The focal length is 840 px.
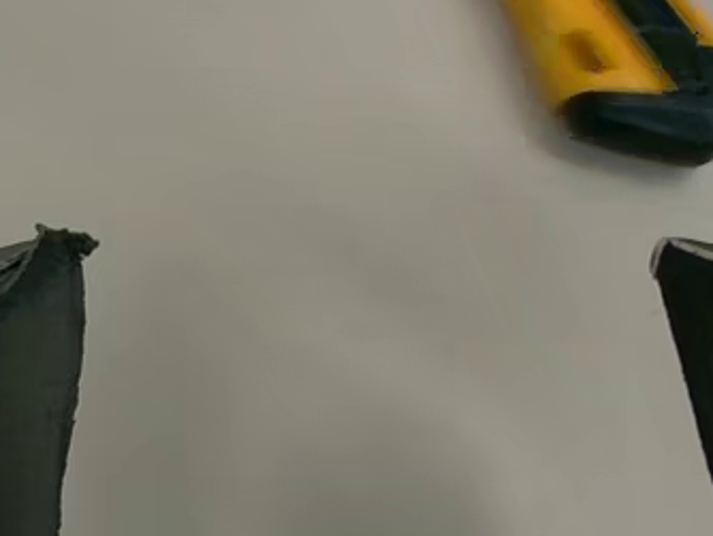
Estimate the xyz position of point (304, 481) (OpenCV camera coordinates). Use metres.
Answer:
(-0.007, 0.030, 0.117)

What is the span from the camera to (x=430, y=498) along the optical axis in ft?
0.387

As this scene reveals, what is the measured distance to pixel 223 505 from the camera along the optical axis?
0.111m

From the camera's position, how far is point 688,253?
3.65 inches

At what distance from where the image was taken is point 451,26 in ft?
0.550

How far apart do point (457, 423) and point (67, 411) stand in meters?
0.058

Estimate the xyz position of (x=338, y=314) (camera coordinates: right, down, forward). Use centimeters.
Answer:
(-0.3, 0.7, 13.0)

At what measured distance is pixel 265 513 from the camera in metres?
0.113

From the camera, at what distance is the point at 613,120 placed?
0.154 metres

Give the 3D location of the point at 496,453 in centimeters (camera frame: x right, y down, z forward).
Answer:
(2.0, 2.7, 12.1)

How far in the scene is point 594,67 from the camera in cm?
16.1

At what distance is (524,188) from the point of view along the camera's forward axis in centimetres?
15.0

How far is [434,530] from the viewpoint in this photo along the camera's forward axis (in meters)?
0.116
